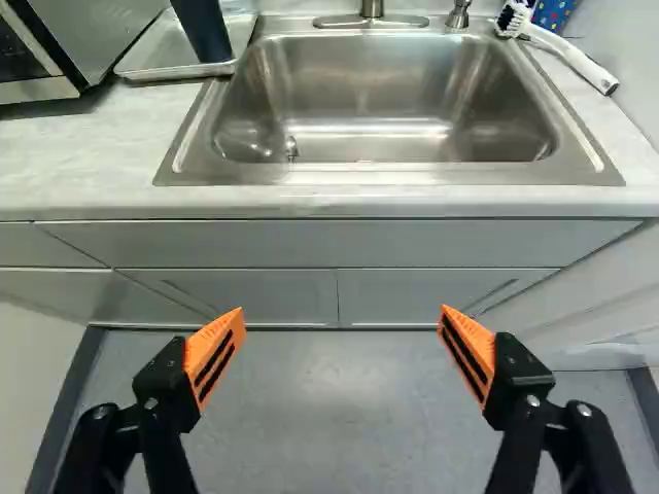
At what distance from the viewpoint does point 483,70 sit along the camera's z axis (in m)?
0.548

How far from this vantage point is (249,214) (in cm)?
33.8

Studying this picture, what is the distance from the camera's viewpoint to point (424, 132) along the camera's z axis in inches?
27.17

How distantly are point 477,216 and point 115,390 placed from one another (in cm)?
136.6

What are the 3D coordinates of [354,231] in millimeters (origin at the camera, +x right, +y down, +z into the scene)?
(23, -40, 375)

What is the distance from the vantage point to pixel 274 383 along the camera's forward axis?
38.55 inches

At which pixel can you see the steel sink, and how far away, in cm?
(360,87), 62.7 cm

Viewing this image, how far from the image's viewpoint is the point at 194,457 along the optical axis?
86.3 centimetres

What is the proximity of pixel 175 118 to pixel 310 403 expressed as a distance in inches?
38.45

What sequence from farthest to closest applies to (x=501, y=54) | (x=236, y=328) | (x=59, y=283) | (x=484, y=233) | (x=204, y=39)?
(x=59, y=283)
(x=501, y=54)
(x=204, y=39)
(x=484, y=233)
(x=236, y=328)

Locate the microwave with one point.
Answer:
(98, 31)

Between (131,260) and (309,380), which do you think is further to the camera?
(309,380)

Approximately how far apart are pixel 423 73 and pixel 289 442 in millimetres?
1223

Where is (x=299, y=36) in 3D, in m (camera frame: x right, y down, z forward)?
(-0.091, -0.495, 0.545)

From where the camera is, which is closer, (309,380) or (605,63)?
(605,63)

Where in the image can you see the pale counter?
(87, 154)

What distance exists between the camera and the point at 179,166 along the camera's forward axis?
0.348 metres

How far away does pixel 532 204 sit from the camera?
0.322m

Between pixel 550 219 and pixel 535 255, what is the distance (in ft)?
0.449

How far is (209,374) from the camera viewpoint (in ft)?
0.443
